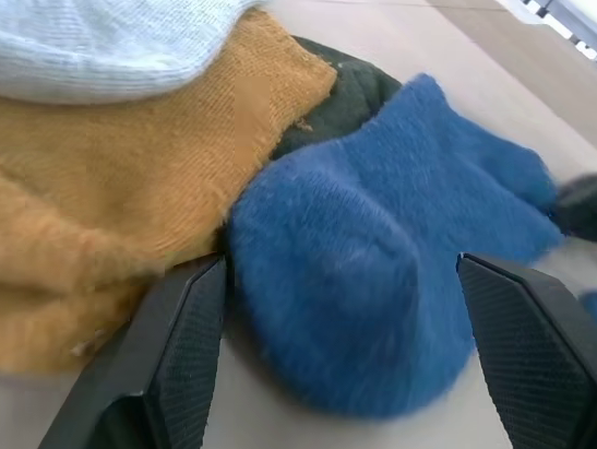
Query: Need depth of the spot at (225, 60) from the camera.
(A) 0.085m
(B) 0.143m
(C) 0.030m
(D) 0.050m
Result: B
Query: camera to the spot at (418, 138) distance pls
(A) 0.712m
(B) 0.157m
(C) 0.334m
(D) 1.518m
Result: B
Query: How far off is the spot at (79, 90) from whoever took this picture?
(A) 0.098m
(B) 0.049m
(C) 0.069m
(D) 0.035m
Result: A
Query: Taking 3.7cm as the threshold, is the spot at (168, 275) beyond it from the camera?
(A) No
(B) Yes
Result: B
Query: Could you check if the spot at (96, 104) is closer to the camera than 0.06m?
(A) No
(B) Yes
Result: A
